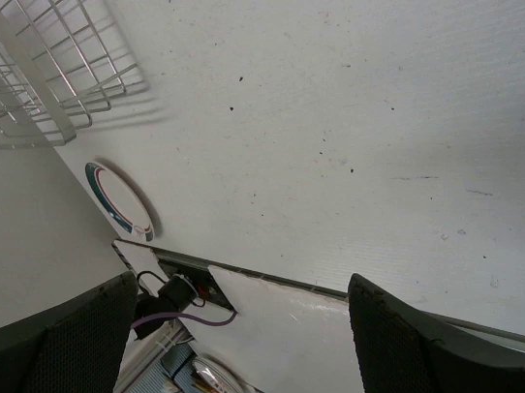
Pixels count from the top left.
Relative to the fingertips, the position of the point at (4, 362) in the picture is lower.
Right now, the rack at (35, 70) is 0.297 m from the gripper tips.
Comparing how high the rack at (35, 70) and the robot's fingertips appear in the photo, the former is higher.
